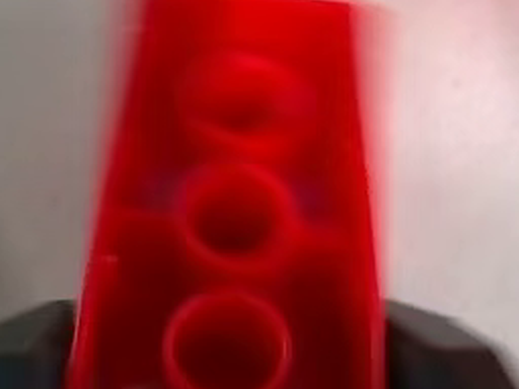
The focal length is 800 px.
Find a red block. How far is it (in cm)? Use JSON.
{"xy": [224, 383], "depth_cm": 8.3}
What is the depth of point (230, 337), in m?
0.080
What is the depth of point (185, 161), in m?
0.090
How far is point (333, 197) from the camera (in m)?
0.086
